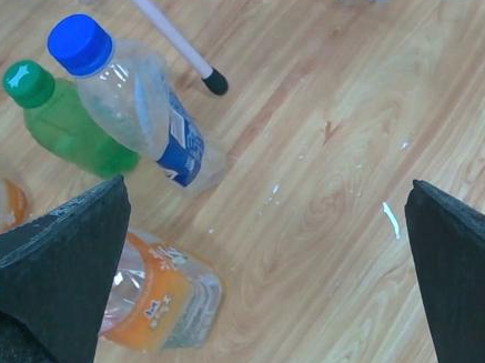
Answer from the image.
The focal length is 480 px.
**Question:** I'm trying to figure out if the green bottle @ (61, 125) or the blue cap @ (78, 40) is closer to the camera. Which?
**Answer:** Closer: the blue cap

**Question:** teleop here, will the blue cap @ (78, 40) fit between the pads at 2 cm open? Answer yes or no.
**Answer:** No

